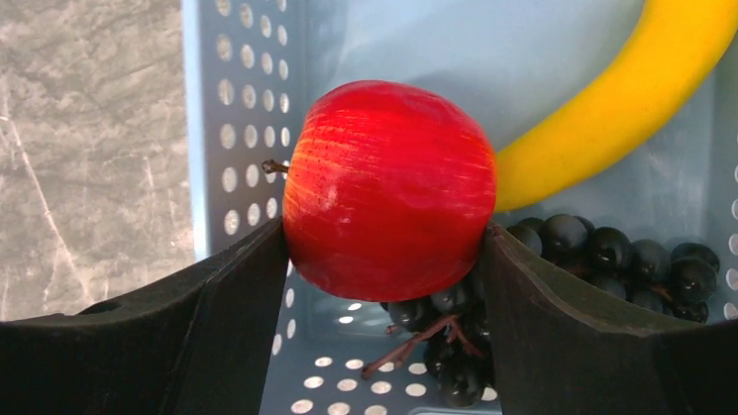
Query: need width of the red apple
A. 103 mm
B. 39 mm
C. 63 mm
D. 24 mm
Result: C
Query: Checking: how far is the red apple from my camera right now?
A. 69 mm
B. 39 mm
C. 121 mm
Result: C
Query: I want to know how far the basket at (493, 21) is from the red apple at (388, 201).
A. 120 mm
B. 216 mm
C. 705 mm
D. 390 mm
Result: A
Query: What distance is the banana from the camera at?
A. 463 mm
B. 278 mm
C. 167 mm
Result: C
